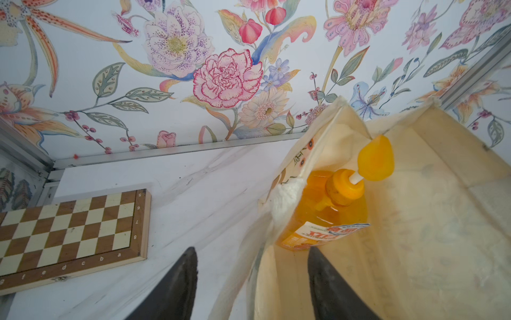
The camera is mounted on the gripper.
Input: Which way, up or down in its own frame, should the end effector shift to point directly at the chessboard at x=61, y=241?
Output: down
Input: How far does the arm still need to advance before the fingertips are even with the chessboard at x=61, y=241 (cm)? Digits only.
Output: 14.4
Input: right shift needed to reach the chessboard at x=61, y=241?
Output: No.
